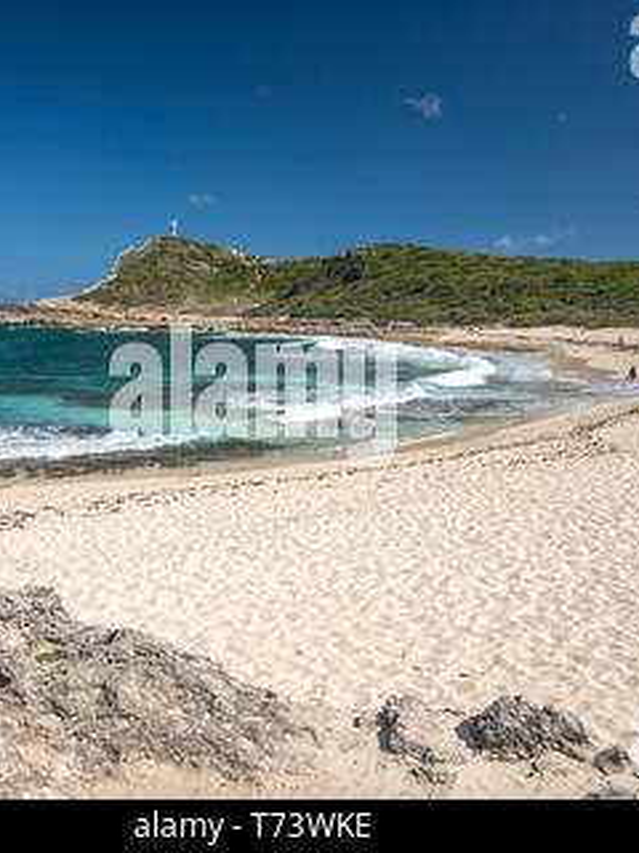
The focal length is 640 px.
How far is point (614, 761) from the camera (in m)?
3.761
